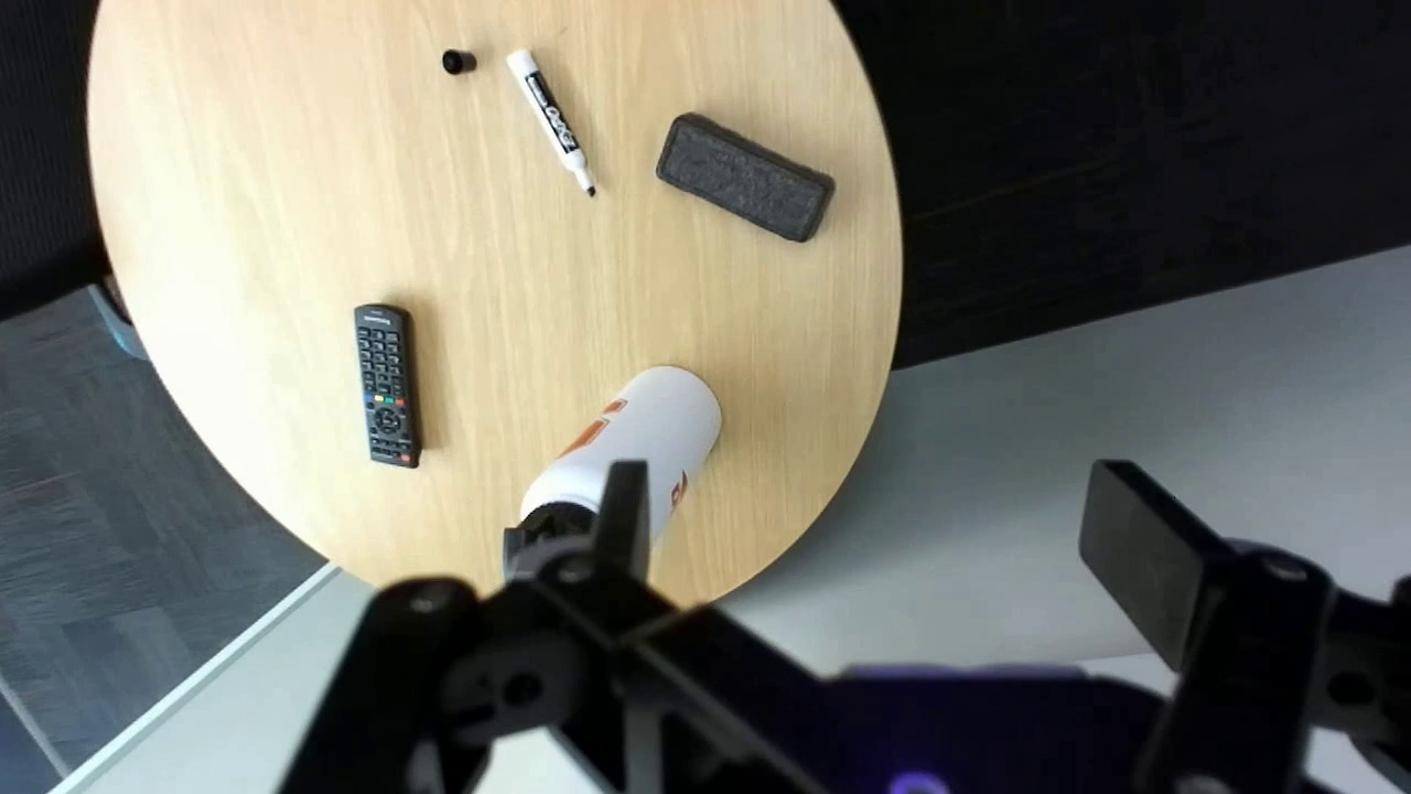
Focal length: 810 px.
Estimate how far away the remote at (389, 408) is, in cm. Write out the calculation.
Real size: about 15.8 cm
Edges: (380, 304), (394, 466)
Size in pixels = sqrt((394 - 380)^2 + (466 - 304)^2) = 163 px
Depth = focal length * real size / size in pixels = 810 * 15.8 / 163 = 78.5 cm
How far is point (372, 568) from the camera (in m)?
0.857
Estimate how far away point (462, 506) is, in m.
0.801
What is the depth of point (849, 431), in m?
0.678
